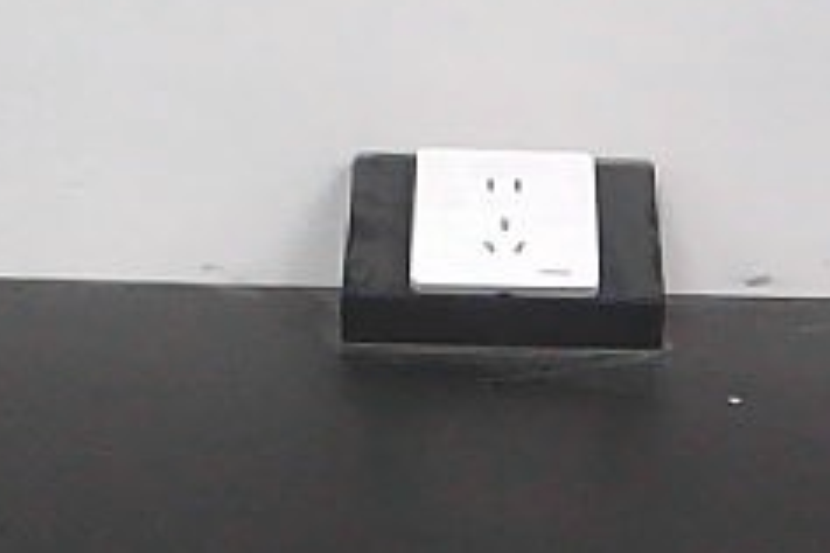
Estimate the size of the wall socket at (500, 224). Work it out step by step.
Physical size ~ 8.6 cm
Edge pixels: (411, 224), (597, 224)
Size in pixels = 597 - 411 = 186 px
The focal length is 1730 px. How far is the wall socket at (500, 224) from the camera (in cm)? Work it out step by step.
Distance from the camera = focal length * physical size / size in pixels = 1730 * 8.6 / 186 = 80.0 cm
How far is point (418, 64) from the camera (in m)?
0.828
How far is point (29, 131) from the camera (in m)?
0.838
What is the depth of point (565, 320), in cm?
78.1
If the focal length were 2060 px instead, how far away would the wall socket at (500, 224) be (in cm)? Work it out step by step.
Distance from the camera = focal length * physical size / size in pixels = 2060 * 8.6 / 186 = 95.2 cm
